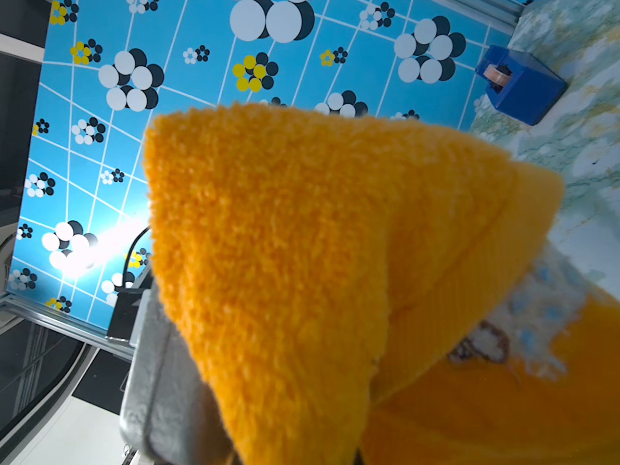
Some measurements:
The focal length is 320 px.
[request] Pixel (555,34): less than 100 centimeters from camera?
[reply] yes
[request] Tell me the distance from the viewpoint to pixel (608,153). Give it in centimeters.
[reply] approx. 37.3 centimeters
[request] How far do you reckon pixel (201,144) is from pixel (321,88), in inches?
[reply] approx. 28.4 inches
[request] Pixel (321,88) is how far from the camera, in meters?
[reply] approx. 0.721 meters
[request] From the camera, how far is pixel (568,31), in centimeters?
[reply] approx. 50.4 centimeters
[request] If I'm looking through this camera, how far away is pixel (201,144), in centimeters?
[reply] approx. 6.1 centimeters
